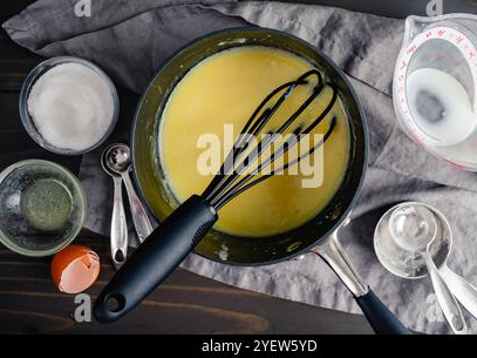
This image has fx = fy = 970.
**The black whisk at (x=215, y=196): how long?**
around 24.6 centimetres

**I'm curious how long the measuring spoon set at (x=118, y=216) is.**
around 10.8 centimetres

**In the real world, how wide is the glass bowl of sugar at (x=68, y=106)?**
around 8.7 centimetres

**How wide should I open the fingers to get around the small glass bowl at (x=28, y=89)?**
around 8.9 centimetres

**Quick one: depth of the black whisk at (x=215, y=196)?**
around 77.3 centimetres

